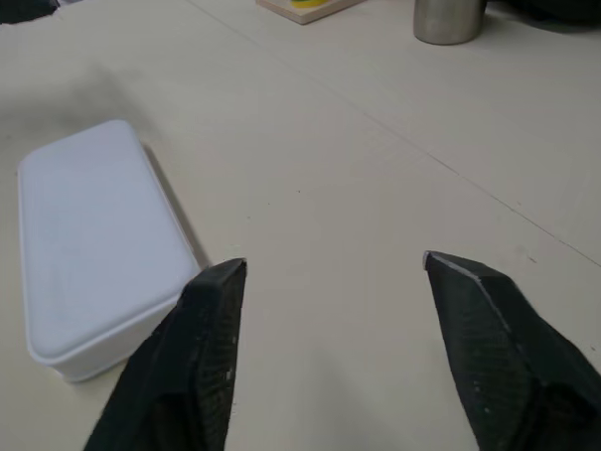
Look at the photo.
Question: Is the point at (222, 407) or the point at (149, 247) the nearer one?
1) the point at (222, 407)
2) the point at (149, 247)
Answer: 1)

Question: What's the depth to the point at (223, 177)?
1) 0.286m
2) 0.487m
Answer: 1)

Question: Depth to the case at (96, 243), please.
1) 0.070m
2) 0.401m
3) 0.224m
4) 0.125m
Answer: 3)

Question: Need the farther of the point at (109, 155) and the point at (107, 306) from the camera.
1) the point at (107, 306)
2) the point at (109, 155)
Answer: 2)

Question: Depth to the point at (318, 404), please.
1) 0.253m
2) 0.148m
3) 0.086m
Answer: 2)

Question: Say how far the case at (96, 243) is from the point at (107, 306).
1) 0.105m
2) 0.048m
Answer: 2)

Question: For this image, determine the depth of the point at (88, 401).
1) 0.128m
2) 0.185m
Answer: 2)

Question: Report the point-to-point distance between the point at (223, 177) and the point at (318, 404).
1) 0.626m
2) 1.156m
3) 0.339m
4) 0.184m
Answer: 4)

